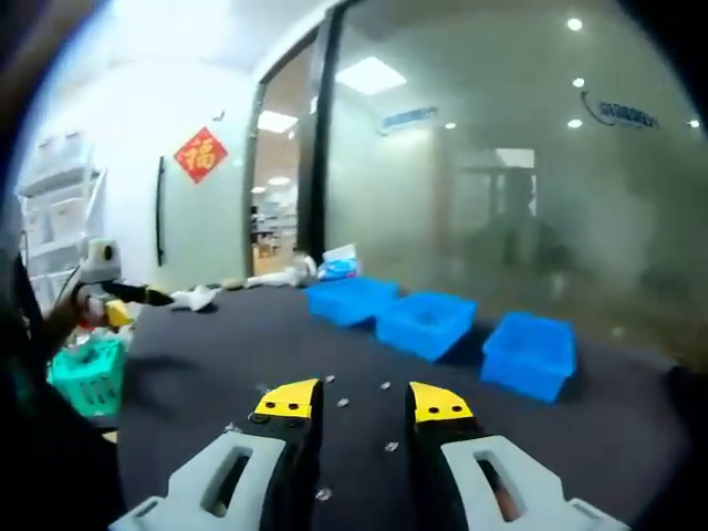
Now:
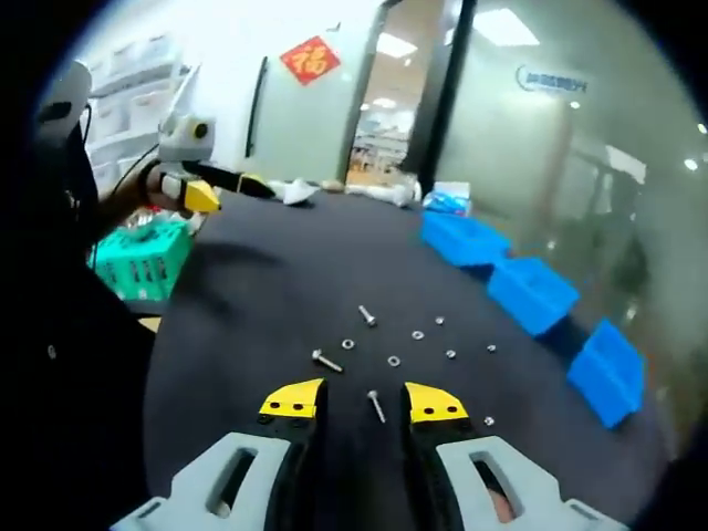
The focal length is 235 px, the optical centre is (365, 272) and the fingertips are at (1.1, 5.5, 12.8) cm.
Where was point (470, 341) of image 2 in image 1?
[363, 386]
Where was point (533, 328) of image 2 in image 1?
[431, 354]
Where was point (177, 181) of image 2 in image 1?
[99, 302]
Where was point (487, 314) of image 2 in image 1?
[378, 359]
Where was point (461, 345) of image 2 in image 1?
[353, 393]
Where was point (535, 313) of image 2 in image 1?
[430, 341]
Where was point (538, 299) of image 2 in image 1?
[429, 328]
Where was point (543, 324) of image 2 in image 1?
[441, 347]
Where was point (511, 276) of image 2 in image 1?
[395, 319]
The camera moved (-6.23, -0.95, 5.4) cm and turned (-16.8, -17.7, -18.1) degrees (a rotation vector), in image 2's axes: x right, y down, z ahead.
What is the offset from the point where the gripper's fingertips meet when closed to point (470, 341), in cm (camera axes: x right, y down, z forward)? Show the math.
Match in image 1: (363, 386)
Lens distortion: too large to triangulate
Depth ≈ 22.3 cm
Right of the camera ≈ 11.1 cm
Down from the camera ≈ 7.2 cm
Offset = (right, down, depth) − fingertips = (11.1, 7.2, 22.3) − (1.1, 5.5, 12.8) = (10.0, 1.7, 9.5) cm
Between the fingers? no
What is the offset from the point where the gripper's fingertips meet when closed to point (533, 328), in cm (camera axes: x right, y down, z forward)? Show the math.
Match in image 1: (431, 354)
Lens distortion: too large to triangulate
Depth ≈ 24.4 cm
Right of the camera ≈ 22.0 cm
Down from the camera ≈ 7.2 cm
Offset = (right, down, depth) − fingertips = (22.0, 7.2, 24.4) − (1.1, 5.5, 12.8) = (20.9, 1.7, 11.6) cm
Between the fingers? no
